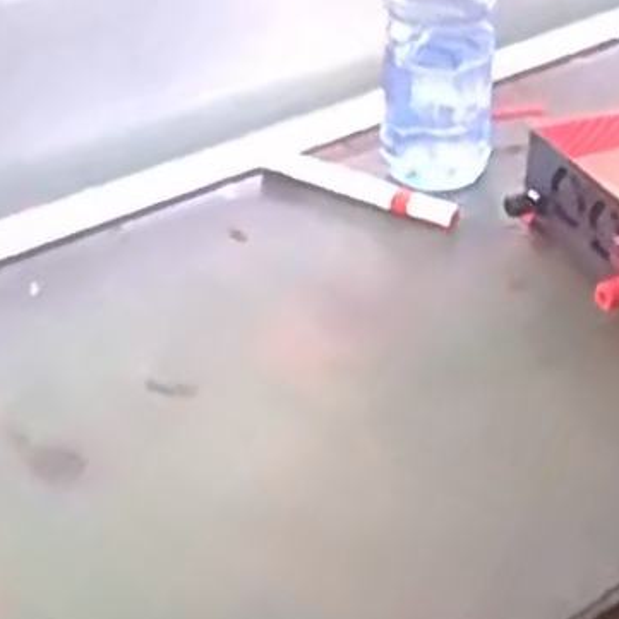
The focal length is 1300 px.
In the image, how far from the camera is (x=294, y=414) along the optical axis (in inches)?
25.26

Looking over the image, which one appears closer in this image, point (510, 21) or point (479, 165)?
point (479, 165)

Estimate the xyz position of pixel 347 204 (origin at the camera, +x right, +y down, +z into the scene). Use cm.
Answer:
(2.3, -6.5, 80.6)

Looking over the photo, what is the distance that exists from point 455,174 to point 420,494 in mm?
290

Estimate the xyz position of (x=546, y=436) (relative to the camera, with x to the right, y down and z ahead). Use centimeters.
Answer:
(11.1, 6.0, 61.5)

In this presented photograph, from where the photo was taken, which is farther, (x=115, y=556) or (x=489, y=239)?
(x=489, y=239)

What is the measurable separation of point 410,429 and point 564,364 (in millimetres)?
90

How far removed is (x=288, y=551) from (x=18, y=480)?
13.3 cm

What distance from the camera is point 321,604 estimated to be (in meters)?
0.550

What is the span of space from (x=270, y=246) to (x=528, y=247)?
152 millimetres

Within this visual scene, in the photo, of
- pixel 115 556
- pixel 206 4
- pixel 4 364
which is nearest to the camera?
pixel 115 556

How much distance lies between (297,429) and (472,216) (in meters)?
0.210

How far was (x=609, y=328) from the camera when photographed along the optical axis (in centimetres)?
68.2

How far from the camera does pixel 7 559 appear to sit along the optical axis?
1.878 ft

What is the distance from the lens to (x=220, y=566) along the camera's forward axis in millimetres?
565

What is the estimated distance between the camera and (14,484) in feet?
2.004

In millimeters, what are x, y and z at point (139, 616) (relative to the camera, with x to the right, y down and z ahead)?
(-68, 123, 547)

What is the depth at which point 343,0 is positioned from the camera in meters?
1.106

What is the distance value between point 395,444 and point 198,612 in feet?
0.407

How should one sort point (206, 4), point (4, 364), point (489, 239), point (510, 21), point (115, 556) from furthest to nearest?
point (510, 21) → point (206, 4) → point (489, 239) → point (4, 364) → point (115, 556)

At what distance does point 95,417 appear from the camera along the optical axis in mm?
647

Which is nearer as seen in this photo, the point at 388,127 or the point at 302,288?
the point at 302,288

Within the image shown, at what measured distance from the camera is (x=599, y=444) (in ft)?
2.006
